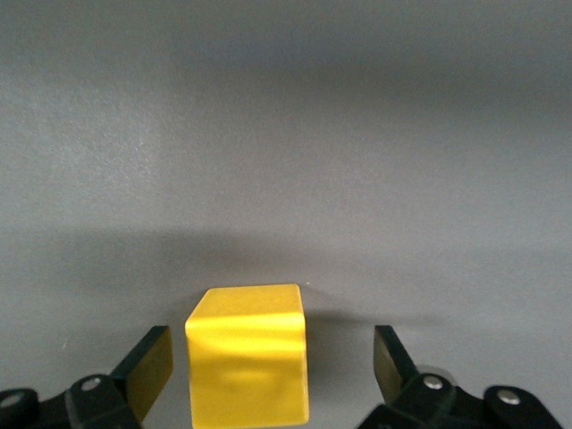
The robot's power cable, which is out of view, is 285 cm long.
Input: What's the distance from my viewpoint to the point at (316, 96)? No need to be exact.
Output: 184 mm
Input: Depth reading at the point at (159, 245)? No need to be exact.
Output: 184 mm
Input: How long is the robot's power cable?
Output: 285 cm
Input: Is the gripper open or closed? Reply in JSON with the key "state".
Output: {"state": "open"}
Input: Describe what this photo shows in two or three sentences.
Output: A bright yellow block sits on a plain grey surface near the bottom of the photo. Two black gripper fingers with metal screws come in from the lower left and lower right, on either side of it. Soft shadows fall across the surface.
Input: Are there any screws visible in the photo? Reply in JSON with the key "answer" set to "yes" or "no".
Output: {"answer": "yes"}
